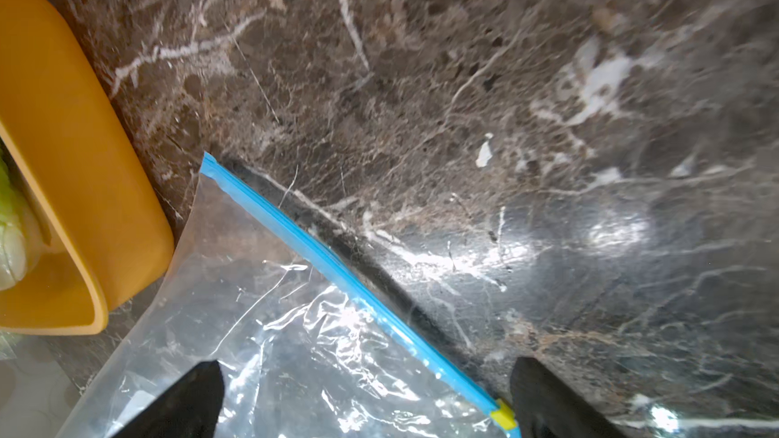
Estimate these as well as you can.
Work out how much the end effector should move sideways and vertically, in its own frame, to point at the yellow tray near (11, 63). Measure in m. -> Left: 0.213 m, up: 0.077 m.
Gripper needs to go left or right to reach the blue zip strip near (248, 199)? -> Left.
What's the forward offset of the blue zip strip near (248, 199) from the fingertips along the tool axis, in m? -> 0.118 m.
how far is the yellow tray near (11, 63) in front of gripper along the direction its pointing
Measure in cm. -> 13.1 cm.
